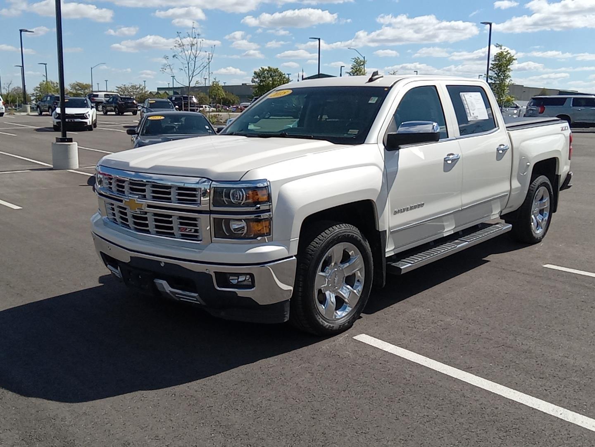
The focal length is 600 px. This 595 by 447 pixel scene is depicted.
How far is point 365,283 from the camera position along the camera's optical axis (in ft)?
15.8

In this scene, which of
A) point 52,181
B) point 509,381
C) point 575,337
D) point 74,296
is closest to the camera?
point 509,381

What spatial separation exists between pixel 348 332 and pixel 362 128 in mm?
1679

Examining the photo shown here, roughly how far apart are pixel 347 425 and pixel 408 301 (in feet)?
7.43

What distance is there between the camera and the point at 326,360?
4.25m

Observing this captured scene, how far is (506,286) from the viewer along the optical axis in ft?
19.5

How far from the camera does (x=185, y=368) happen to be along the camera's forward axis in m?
4.12

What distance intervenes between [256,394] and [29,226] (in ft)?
19.8

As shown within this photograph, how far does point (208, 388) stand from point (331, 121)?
259 cm

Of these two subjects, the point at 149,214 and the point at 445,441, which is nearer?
the point at 445,441

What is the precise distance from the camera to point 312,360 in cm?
425

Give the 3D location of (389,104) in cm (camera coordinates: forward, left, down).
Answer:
(516, -79, -102)

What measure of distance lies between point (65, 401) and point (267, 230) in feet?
5.37

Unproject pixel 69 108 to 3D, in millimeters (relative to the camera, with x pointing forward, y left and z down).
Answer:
(30094, 11385, -5739)

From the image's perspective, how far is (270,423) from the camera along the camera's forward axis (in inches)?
135

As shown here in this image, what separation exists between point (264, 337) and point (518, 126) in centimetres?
425

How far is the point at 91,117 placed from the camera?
99.5ft

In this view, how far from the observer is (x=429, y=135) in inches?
190

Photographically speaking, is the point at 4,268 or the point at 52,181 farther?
the point at 52,181

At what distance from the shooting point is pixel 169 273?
166 inches

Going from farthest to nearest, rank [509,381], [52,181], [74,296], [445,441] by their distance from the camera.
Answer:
[52,181] → [74,296] → [509,381] → [445,441]

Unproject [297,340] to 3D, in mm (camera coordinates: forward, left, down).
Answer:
(4602, 2, 893)
